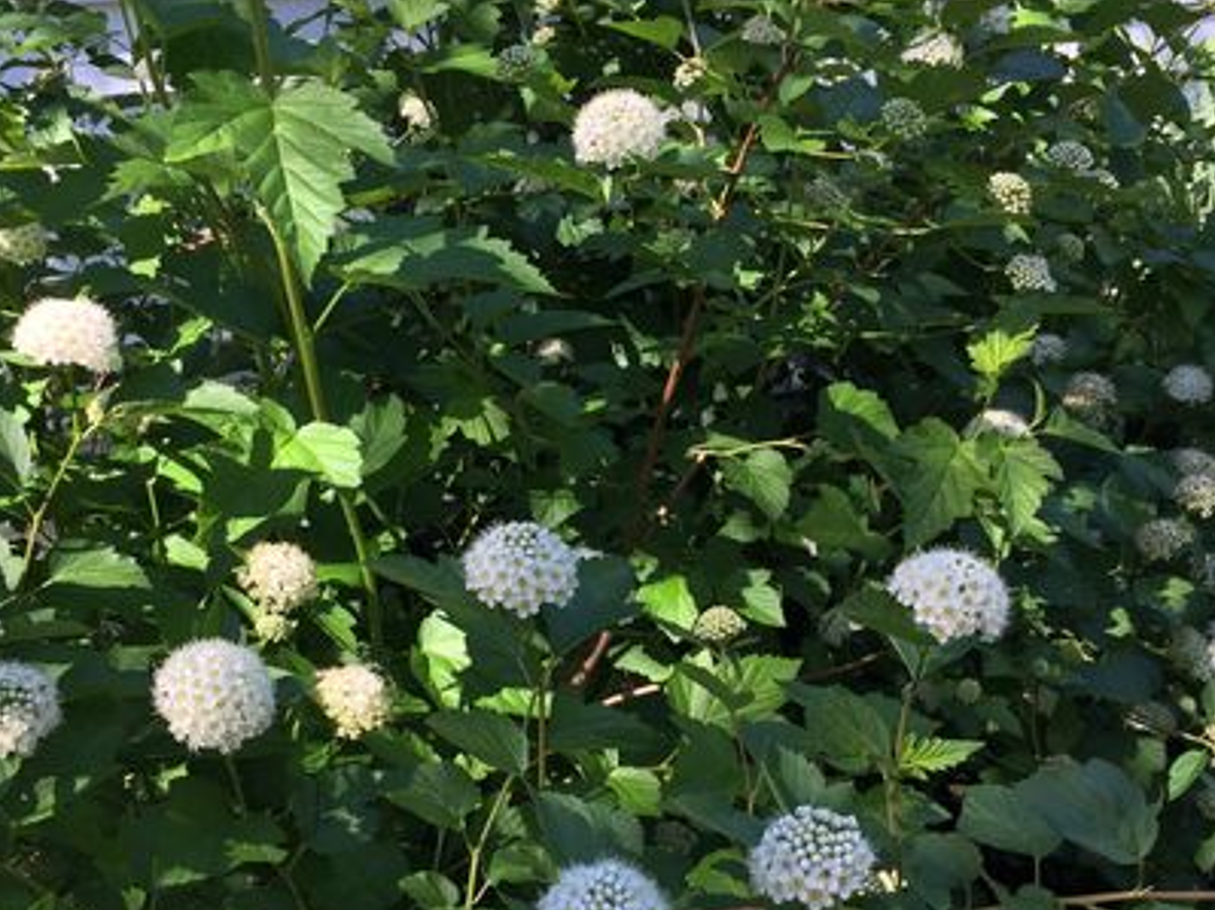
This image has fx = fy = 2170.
From pixel (4, 808), how far is the green leaf at (284, 150)? Around 25.7 cm
From pixel (293, 190), how far is pixel (577, 725)? Around 22.1 cm
What depth would a depth sensor at the camera report for the green leaf at (284, 150)? Around 73.3 cm
At what distance from the camera does pixel (577, 725) appear? Around 80.7 cm
does pixel (293, 190) exceed 120 cm in distance from the camera
Yes or no? No
Estimate how far from the lens pixel (4, 808) is. Around 78.8 cm
